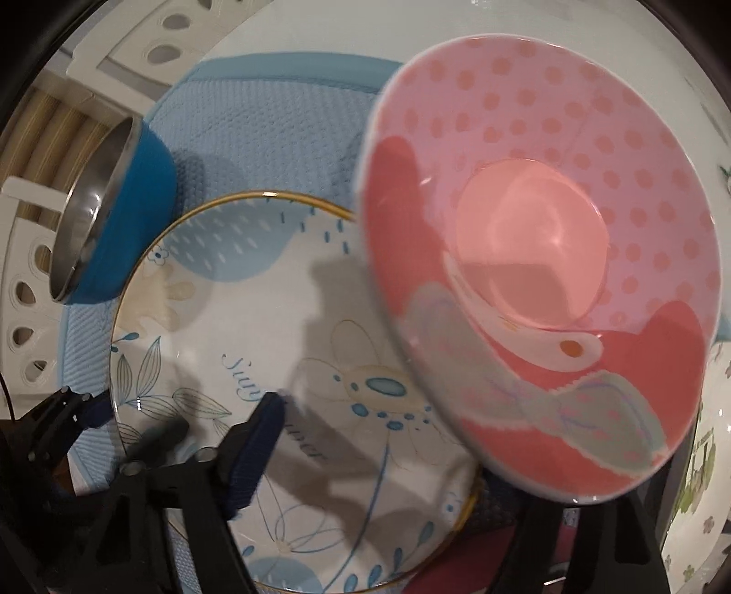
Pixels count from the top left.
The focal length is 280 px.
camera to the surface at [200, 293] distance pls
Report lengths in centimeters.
12.1 centimeters.

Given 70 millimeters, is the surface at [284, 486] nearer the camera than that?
No.

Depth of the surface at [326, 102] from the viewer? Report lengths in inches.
4.6 inches.

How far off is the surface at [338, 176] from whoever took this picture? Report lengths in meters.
0.114 meters.

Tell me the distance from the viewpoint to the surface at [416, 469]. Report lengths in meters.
0.097 meters.

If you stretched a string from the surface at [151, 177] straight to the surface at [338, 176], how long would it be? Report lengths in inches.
3.9 inches.

